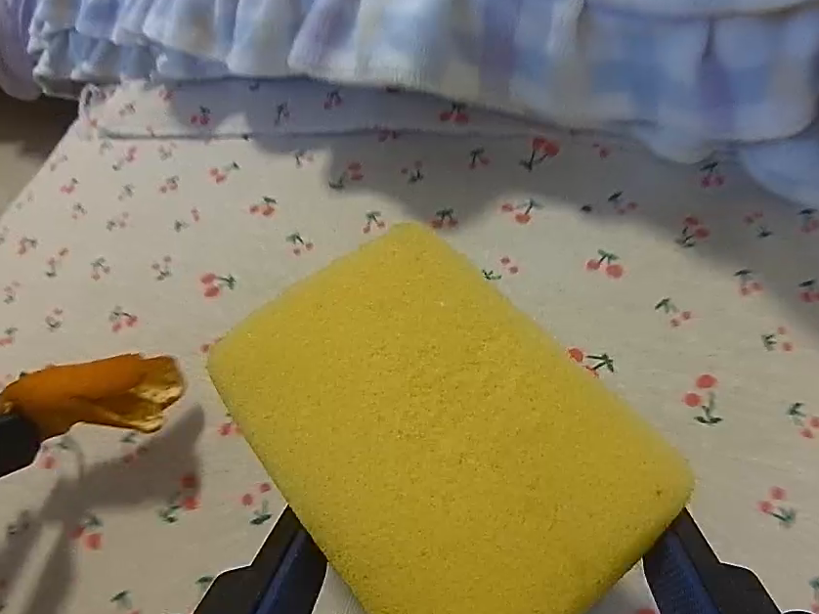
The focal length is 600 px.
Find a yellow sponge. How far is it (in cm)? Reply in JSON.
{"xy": [443, 482], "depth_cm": 10.0}
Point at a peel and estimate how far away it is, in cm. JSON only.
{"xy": [102, 400], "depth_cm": 15.8}
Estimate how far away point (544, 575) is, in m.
0.091
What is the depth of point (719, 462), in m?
0.176
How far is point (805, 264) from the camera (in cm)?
21.7
